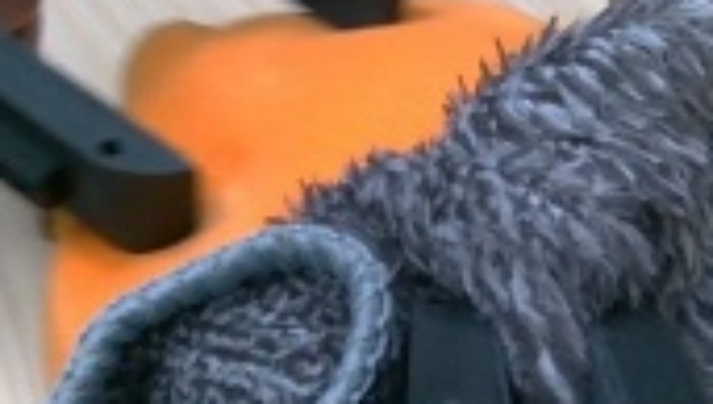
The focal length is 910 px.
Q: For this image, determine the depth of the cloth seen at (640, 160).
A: 0.094 m
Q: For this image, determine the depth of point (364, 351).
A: 0.090 m
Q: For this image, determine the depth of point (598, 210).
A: 0.091 m
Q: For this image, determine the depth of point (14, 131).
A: 0.146 m
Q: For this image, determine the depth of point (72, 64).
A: 0.373 m
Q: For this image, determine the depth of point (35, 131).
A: 0.143 m
